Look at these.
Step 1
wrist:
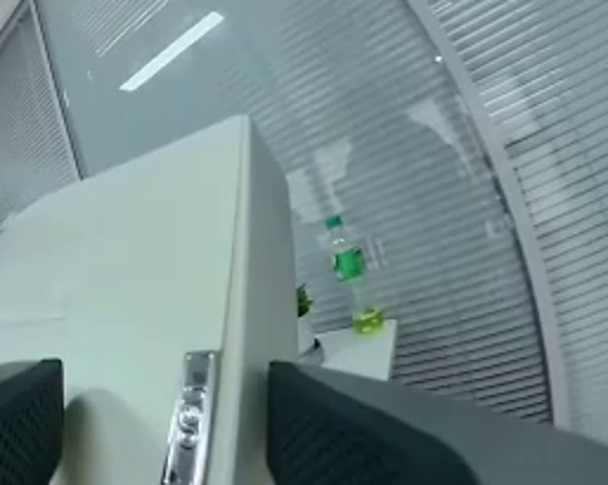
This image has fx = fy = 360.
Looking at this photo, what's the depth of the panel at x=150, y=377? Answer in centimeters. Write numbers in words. ten centimetres
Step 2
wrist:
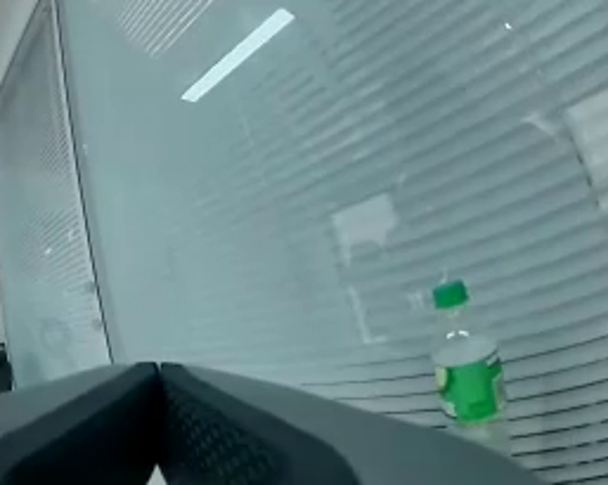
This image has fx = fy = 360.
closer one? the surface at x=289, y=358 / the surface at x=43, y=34 the surface at x=289, y=358
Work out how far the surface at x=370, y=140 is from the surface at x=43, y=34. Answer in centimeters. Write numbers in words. one hundred twenty-nine centimetres
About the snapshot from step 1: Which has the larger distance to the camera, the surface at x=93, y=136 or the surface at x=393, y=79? the surface at x=93, y=136
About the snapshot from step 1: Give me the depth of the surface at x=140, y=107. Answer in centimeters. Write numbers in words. eighty-nine centimetres
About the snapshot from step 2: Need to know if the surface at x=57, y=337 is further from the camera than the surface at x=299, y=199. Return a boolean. true
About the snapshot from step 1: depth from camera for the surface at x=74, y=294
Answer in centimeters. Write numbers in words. twelve centimetres
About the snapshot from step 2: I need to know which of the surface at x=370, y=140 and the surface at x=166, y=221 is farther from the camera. the surface at x=166, y=221
